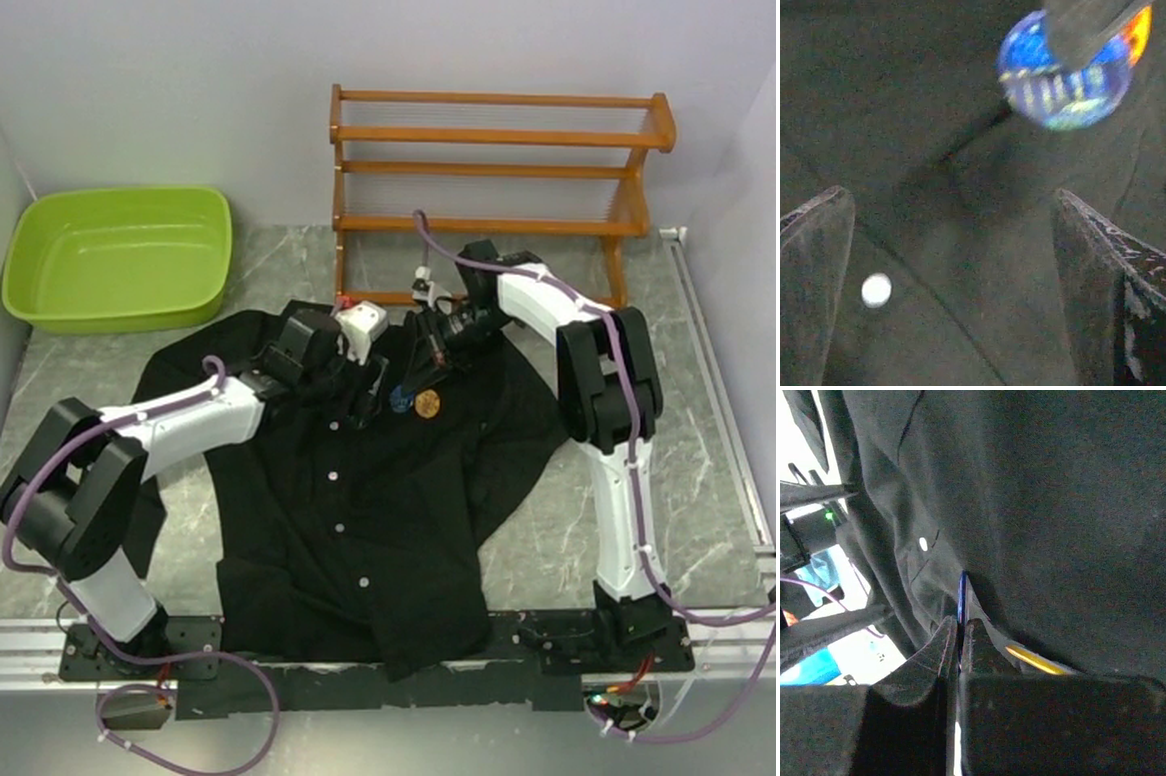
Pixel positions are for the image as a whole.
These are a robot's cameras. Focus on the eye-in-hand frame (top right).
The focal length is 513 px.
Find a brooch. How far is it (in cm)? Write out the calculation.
Position in the image: (1062, 78)
Edge pixels: (998, 72), (1133, 67)
Size in pixels = √((1133 − 998)² + (72 − 67)²) = 135 px
Real size ≈ 4.5 cm
Distance from the camera = focal length × real size ÷ size in pixels = 513 × 4.5 ÷ 135 = 17.1 cm
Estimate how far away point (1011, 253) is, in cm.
21.7
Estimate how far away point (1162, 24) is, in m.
0.228
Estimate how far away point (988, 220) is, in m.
0.216
